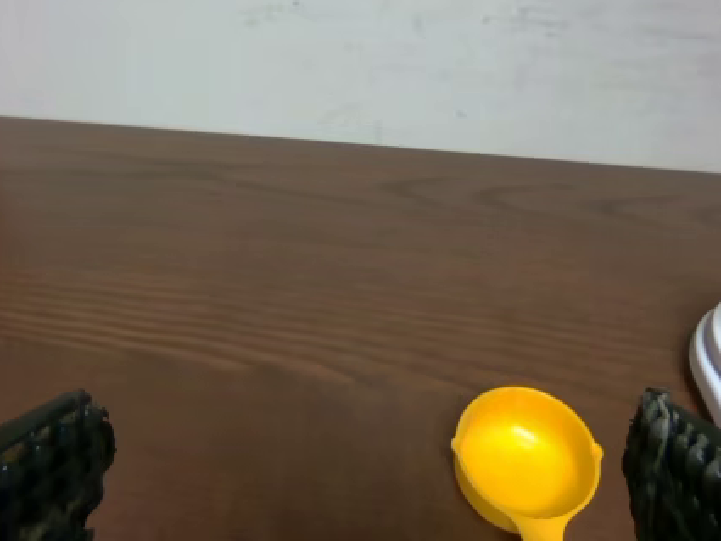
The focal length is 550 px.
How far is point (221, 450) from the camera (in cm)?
27.3
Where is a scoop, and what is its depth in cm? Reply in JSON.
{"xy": [528, 450], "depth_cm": 27.6}
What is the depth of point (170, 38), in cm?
57.3
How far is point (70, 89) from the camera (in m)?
0.612
